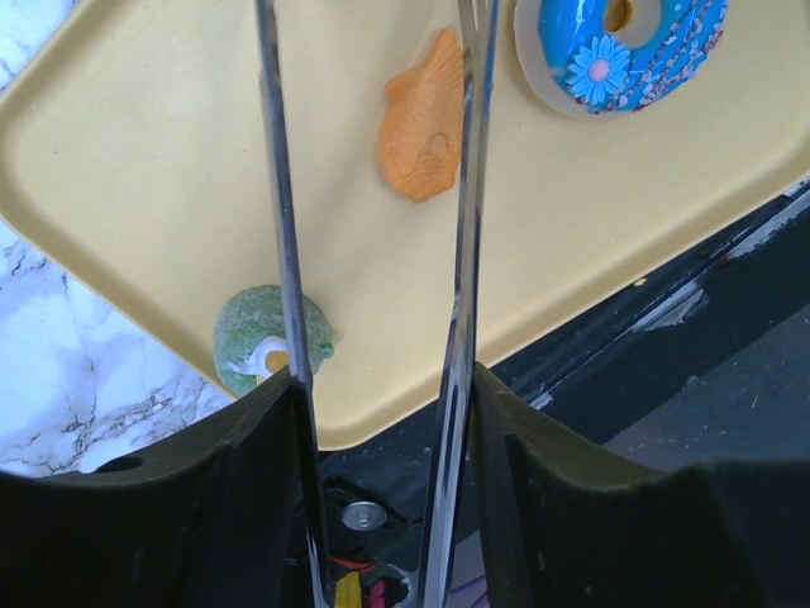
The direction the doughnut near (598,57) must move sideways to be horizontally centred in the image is left.
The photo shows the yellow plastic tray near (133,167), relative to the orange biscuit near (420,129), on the left.
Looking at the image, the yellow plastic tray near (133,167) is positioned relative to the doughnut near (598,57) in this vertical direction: down.
